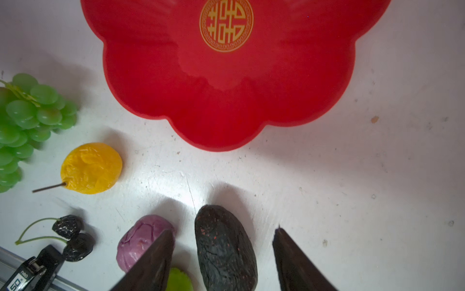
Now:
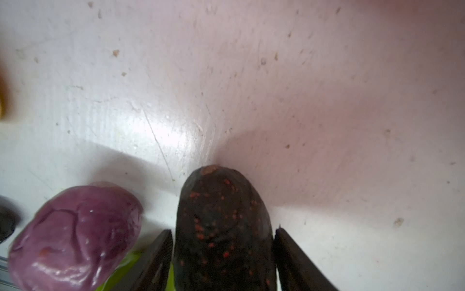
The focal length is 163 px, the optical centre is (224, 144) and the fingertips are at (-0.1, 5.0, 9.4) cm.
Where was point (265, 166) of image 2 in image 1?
[245, 206]
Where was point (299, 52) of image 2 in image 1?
[254, 154]
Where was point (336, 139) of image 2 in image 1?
[277, 191]
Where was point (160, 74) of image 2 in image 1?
[196, 161]
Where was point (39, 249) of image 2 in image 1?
[138, 241]
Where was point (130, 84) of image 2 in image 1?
[182, 165]
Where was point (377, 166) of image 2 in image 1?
[301, 206]
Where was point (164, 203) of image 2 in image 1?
[189, 230]
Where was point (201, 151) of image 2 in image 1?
[212, 197]
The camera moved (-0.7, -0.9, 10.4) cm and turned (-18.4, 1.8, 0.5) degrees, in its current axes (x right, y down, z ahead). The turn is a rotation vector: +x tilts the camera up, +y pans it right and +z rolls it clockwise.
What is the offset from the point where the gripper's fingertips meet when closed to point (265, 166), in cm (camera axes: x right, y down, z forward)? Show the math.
In image 1: (245, 206)
Lens distortion: small
Without the rotation = (245, 206) rotated by (18.4, -1.8, -0.5) degrees = (239, 151)
Disparity in x = 239 - 265 = -26 px
Pixels from centre = 239 - 224 = 15 px
Depth = (focal length · move right - pixels from centre · move ahead) / disparity = (163 · (-0.7) - 15 · 10.4) / (-26) = (-114.1 - 156) / (-26) = -270.1 / (-26) = 10.4 cm
Right of the camera = (x - centre x) · depth / focal length = (265 - 224) · 10.4 / 163 = 2.6 cm
Down from the camera = (y - centre y) · depth / focal length = (166 - 144) · 10.4 / 163 = 1.4 cm
Offset = (right, down, depth) - fingertips = (2.6, 1.4, 10.4) - (-0.1, 5.0, 9.4) = (2.7, -3.6, 1.0) cm
Would closing now pinch that exact spot? no
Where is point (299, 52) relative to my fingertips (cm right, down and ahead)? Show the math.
In image 1: (254, 154)
Lens distortion: small
Without the rotation = (254, 154) rotated by (18.4, -1.8, -0.5) degrees = (249, 100)
Disparity in x = 249 - 299 = -50 px
Pixels from centre = 249 - 224 = 25 px
Depth = (focal length · move right - pixels from centre · move ahead) / disparity = (163 · (-0.7) - 25 · 10.4) / (-50) = (-114.1 - 260) / (-50) = -374.1 / (-50) = 7.5 cm
Right of the camera ≈ 3.5 cm
Down from the camera ≈ -4.0 cm
Offset = (right, down, depth) - fingertips = (3.5, -4.0, 7.5) - (-0.1, 5.0, 9.4) = (3.6, -9.0, -1.9) cm
Would closing now pinch that exact spot? no
